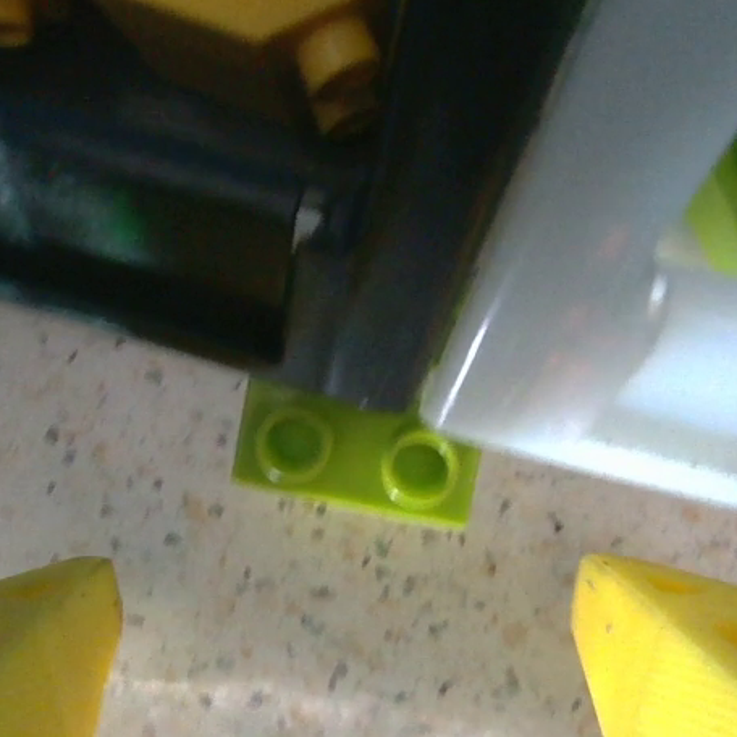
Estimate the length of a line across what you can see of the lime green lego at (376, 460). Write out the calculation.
Physical span ≈ 3.1 cm
Endpoints: (241, 430), (474, 482)
Span in the image = √((474 − 241)² + (482 − 430)²) = 239 px
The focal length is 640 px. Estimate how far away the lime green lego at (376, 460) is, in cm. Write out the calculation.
Distance = focal length × physical span ÷ span in the image = 640 × 3.1 ÷ 239 = 8.3 cm
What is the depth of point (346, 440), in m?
0.079
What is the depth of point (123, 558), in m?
0.104
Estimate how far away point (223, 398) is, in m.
0.102
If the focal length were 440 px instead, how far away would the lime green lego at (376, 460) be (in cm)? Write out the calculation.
Distance = focal length × physical span ÷ span in the image = 440 × 3.1 ÷ 239 = 5.7 cm
